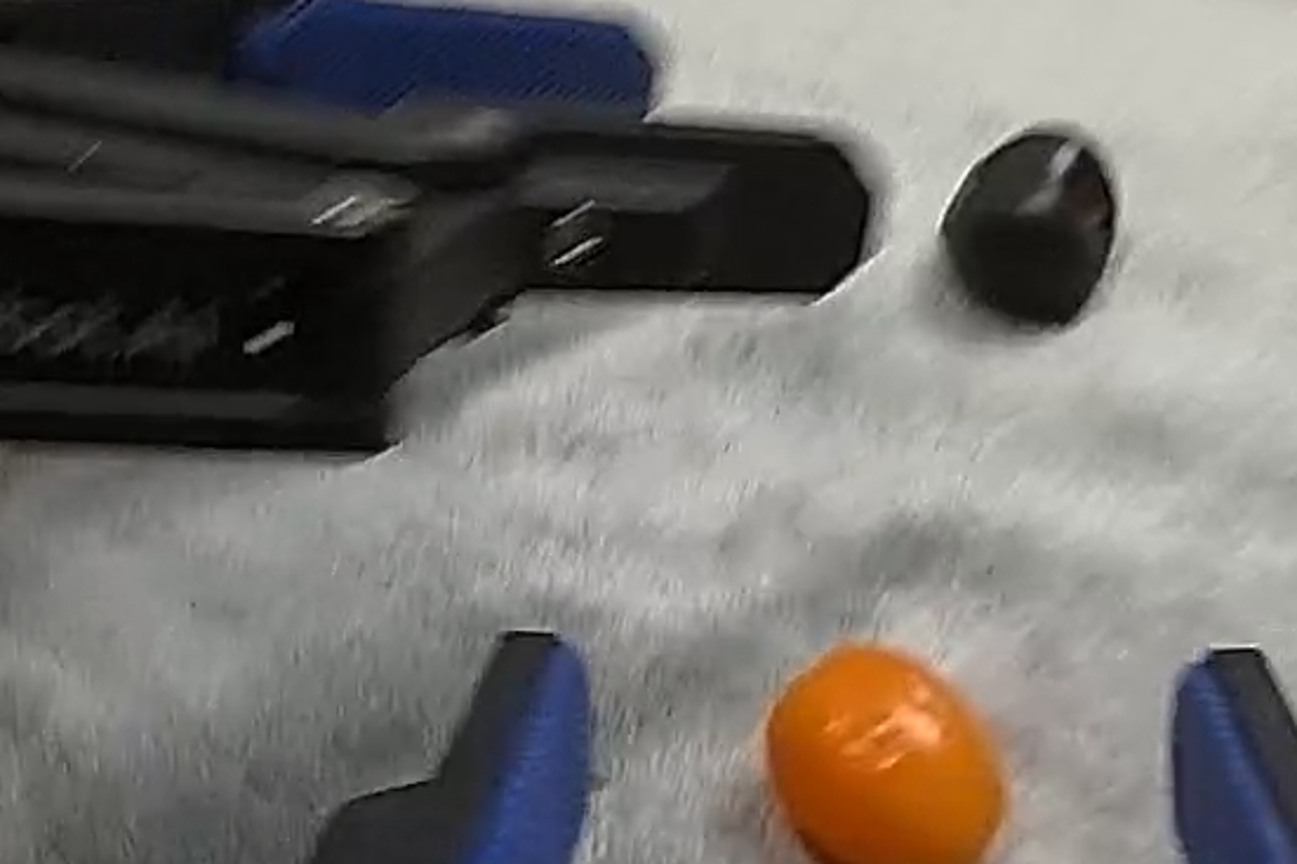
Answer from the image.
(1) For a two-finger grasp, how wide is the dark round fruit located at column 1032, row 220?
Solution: 2.4 centimetres
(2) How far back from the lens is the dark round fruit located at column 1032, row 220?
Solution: 20.8 centimetres
